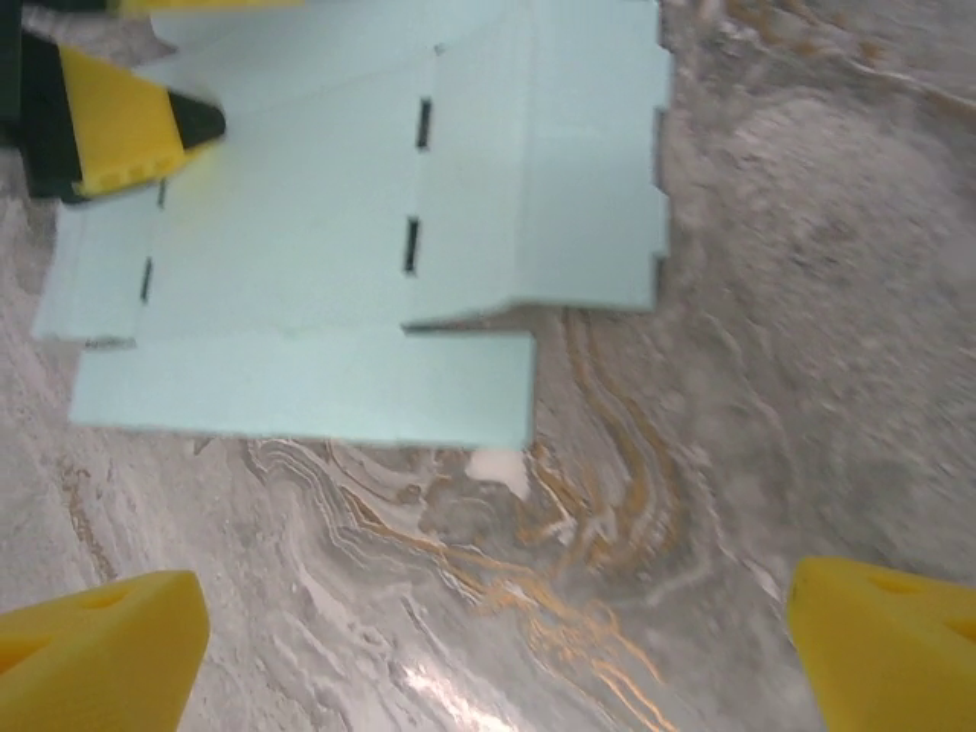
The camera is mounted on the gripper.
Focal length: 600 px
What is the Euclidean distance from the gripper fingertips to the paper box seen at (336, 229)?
16.8 cm
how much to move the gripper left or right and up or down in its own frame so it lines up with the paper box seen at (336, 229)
left by 5.9 cm, up by 2.3 cm
